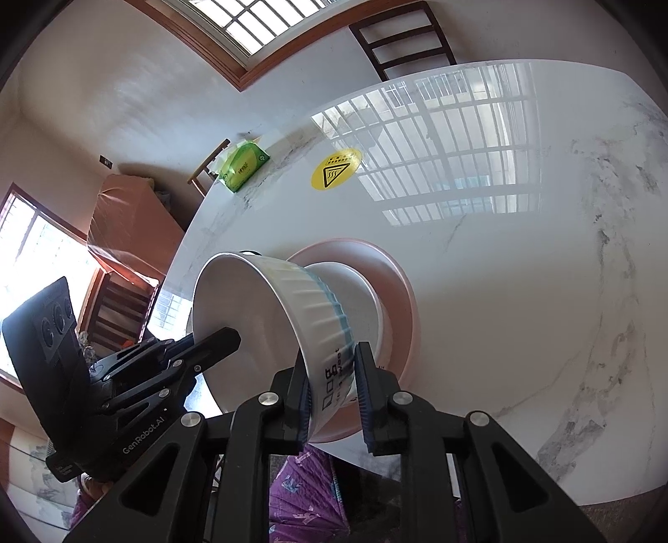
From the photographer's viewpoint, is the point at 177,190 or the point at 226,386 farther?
the point at 177,190

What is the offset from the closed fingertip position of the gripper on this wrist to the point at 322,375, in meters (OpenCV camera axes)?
(-0.005, -0.001, -0.035)

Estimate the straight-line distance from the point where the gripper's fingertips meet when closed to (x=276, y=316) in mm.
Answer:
62

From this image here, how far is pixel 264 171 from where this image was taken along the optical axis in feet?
1.821

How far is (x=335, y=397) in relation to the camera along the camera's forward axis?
0.104 meters

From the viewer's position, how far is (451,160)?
26.6cm

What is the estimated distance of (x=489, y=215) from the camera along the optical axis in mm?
213

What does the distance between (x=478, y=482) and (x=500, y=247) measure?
20.7 centimetres

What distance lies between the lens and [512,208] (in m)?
0.200

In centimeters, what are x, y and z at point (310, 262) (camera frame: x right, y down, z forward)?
(-1.8, -1.7, 20.8)

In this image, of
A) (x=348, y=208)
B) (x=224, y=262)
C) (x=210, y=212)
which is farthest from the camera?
(x=210, y=212)

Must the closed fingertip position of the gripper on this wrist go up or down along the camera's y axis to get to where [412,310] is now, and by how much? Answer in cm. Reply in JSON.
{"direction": "up", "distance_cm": 2.1}

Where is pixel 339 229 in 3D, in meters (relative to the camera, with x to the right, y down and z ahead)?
(0.008, -0.069, 0.322)

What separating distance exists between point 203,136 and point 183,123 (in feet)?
0.642

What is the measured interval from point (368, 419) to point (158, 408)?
0.104m

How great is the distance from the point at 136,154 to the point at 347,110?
2.202m

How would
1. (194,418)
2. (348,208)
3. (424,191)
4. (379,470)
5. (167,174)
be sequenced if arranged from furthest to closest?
(167,174) > (348,208) > (424,191) > (379,470) > (194,418)

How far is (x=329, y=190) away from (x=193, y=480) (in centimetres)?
37.9

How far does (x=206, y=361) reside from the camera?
14.4 cm

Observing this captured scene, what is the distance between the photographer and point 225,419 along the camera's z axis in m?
0.071

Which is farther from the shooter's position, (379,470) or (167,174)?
(167,174)

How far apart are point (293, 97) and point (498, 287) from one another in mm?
1329

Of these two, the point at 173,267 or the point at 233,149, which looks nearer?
the point at 233,149

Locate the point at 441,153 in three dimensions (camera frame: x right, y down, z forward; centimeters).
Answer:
(13.9, -16.8, 28.0)

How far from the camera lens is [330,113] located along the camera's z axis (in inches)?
20.51

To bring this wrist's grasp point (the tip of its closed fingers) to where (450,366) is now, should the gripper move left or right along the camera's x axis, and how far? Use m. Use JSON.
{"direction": "right", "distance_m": 0.093}

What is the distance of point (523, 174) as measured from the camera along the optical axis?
7.98 inches
